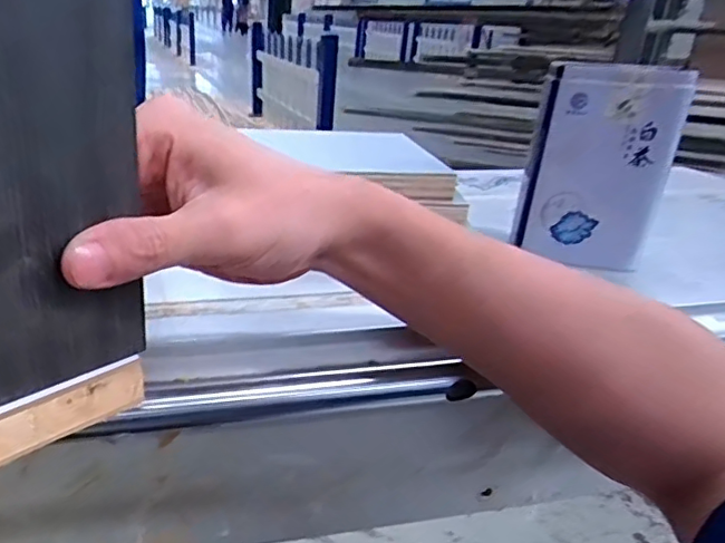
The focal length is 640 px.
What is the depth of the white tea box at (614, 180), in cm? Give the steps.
Edges: (626, 64), (576, 267)
Actual size ~ 13.9 cm
Size in the image = sqrt((626 - 576)**2 + (267 - 64)**2) = 209 px
Depth = focal length * actual size / size in the image = 640 * 13.9 / 209 = 42.6 cm
